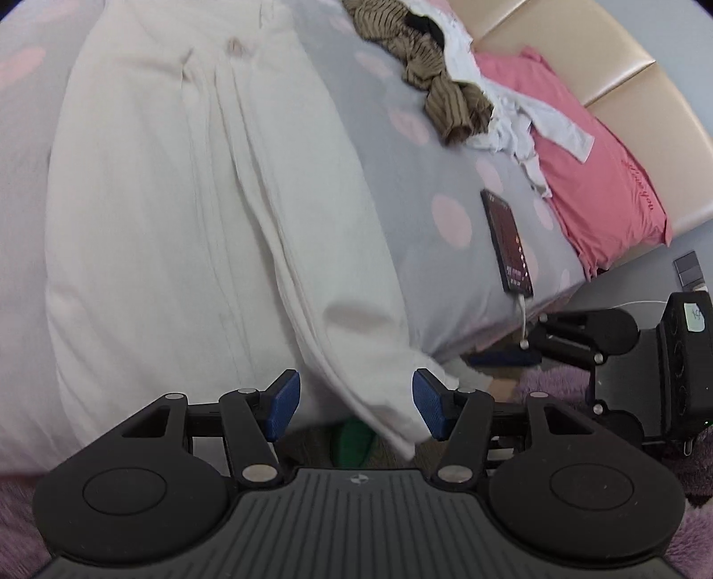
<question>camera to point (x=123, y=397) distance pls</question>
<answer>~5.5 inches</answer>
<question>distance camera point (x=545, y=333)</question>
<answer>~8.9 inches</answer>
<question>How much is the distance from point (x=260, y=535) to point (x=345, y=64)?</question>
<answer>~20.1 inches</answer>
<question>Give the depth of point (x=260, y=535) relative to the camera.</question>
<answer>~1.7 inches</answer>
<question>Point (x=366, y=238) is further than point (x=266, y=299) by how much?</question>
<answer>~2.2 inches</answer>
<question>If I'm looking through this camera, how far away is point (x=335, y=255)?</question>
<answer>~9.9 inches</answer>
